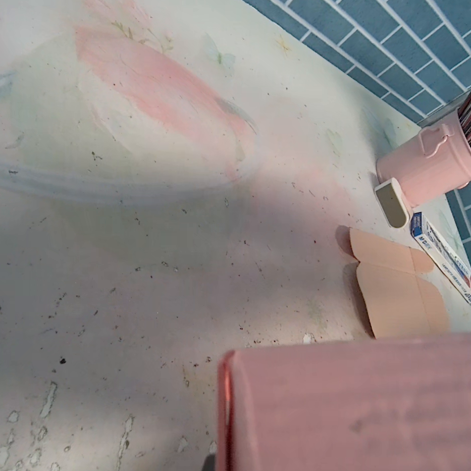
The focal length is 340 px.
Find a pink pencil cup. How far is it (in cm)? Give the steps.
Position in the image: (434, 164)
Endpoints: (413, 137), (443, 193)
Span in pixels = √((443 − 413)² + (193 − 137)²) = 64 px
Actual span ≈ 8.7 cm
Depth = focal length × actual span / span in pixels = 340 × 8.7 / 64 = 46.2 cm
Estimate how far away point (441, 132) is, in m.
0.45
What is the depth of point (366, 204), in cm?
47.1
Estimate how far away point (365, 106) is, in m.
0.58
